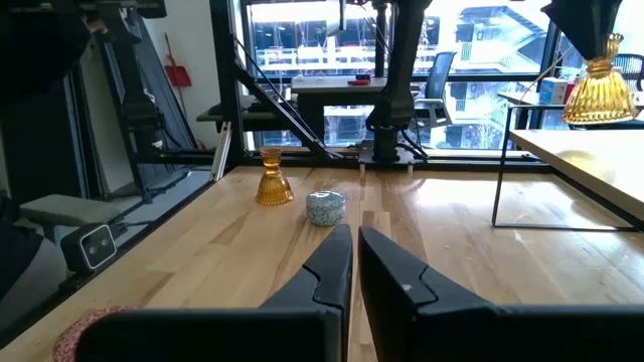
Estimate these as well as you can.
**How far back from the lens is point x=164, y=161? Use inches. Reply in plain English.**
From the lens, point x=164, y=161 is about 33.9 inches away.

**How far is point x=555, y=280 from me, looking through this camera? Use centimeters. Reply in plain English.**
The distance between the lens and point x=555, y=280 is 37.5 centimeters.

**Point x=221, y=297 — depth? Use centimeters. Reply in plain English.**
The distance between the lens and point x=221, y=297 is 35.4 centimeters.

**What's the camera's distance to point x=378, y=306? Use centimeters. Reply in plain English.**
The camera sees point x=378, y=306 at a depth of 8.0 centimeters.

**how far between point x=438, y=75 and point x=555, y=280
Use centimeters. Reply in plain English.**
Point x=438, y=75 and point x=555, y=280 are 332.2 centimeters apart.

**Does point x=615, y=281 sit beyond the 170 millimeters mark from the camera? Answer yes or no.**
Yes

